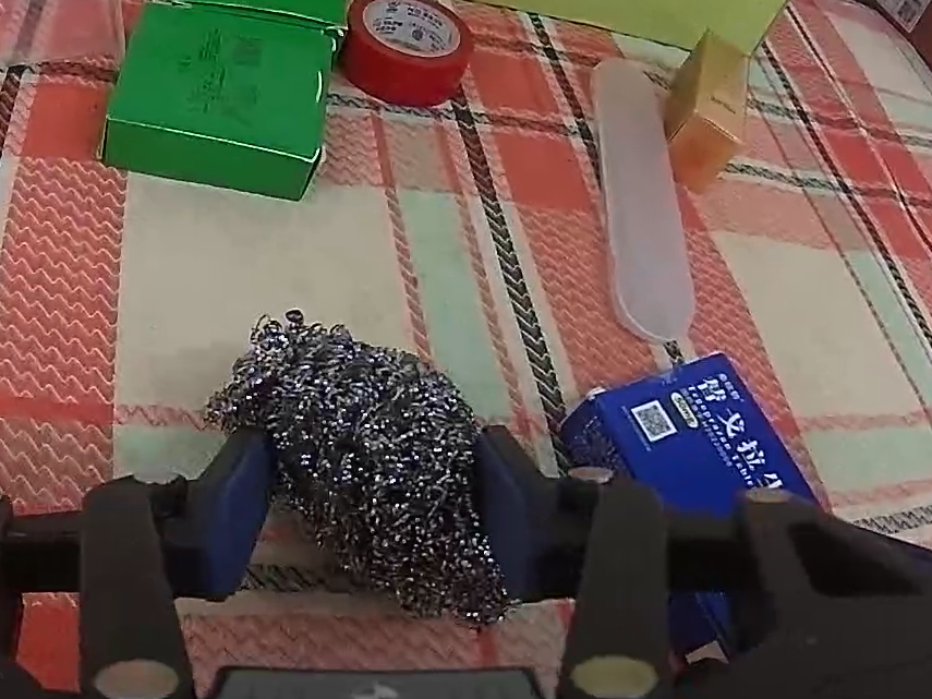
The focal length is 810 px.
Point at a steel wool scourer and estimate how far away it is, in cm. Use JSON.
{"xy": [375, 459], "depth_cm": 14.2}
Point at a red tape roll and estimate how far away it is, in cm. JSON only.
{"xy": [410, 45], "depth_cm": 27.1}
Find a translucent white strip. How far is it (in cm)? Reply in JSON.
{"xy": [648, 197], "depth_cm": 27.1}
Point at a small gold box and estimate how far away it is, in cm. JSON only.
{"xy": [707, 110], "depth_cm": 28.5}
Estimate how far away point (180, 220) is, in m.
0.220
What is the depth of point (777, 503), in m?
0.089
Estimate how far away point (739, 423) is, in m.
0.199
